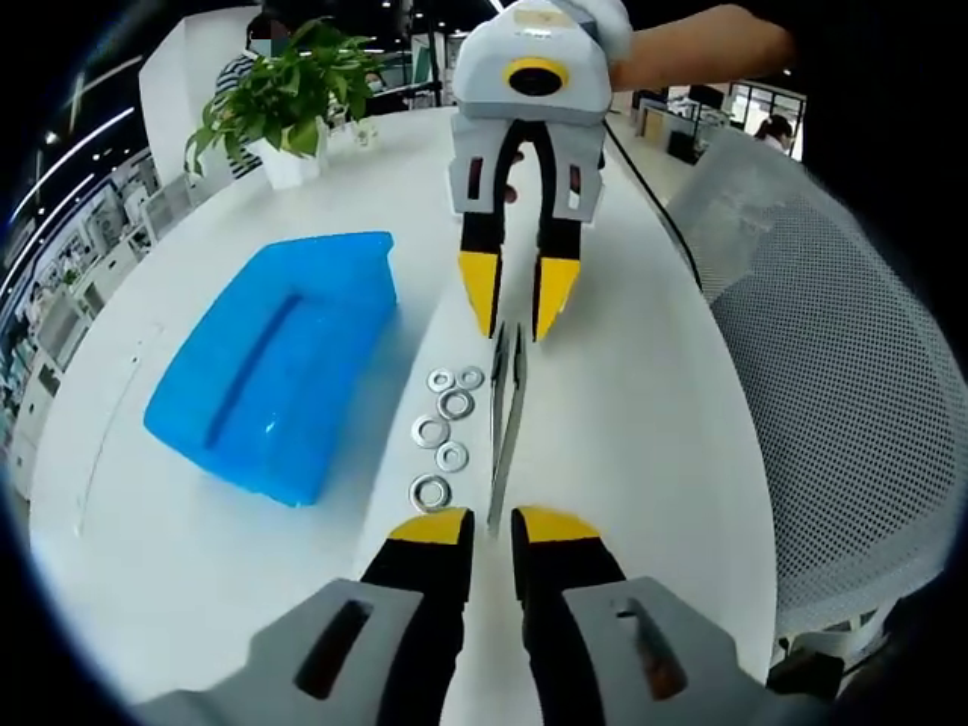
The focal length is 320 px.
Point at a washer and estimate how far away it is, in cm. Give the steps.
Location: (442, 430)
Edges: (410, 431), (448, 435)
Apparent size = √((448 − 410)² + (435 − 431)²) = 38 px
True size ≈ 2.0 cm
Depth = focal length × true size ÷ apparent size = 320 × 2.0 ÷ 38 = 16.8 cm
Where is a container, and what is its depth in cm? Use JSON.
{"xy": [280, 363], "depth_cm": 18.5}
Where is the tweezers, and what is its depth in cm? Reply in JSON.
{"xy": [513, 419], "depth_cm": 16.3}
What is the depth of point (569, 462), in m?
0.147
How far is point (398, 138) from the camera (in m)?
0.664
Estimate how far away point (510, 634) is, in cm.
9.6
